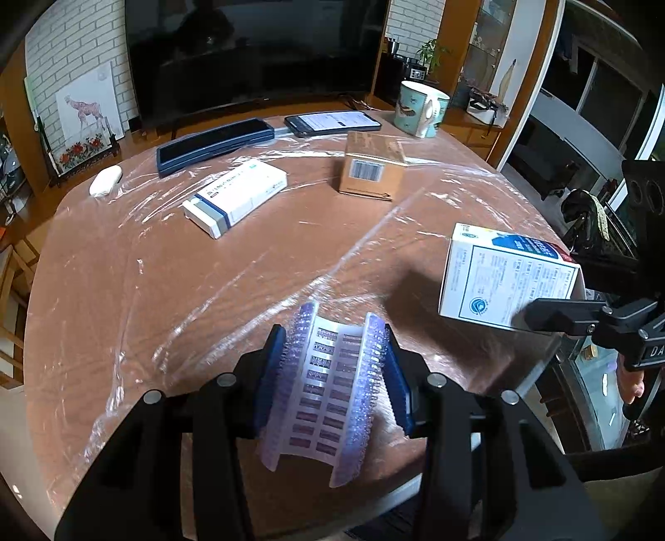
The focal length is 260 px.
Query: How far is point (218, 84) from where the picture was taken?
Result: 84.0 cm.
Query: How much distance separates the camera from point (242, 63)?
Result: 80.7 cm.
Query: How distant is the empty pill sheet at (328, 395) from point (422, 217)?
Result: 21.4 cm.
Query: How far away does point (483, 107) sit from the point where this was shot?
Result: 148.1 cm.
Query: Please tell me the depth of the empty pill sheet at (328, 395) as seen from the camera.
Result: 8.1 cm.
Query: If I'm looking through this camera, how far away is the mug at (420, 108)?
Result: 32.5 cm.
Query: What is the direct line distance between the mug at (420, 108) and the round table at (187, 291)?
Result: 39.9 cm.
